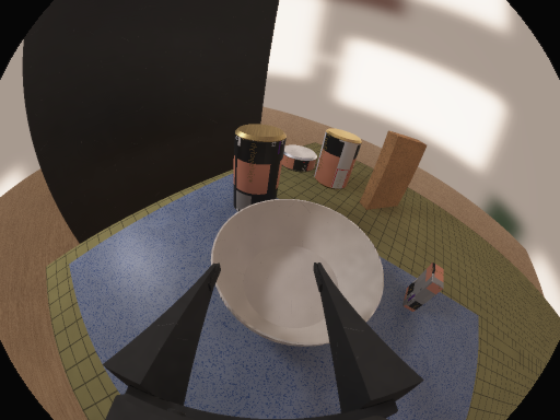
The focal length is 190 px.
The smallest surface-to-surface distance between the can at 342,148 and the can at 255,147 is 122 mm.
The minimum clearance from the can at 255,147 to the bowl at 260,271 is 34 mm.
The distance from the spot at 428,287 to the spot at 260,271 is 192 mm.
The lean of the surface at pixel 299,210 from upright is 12°.
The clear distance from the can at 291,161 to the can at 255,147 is 118 mm.
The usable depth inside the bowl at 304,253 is 52 mm.
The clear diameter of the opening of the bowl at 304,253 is 157 mm.
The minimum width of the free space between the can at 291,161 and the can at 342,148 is 13 mm.
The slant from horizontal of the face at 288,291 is 0°.
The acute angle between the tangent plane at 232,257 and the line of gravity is 34°.
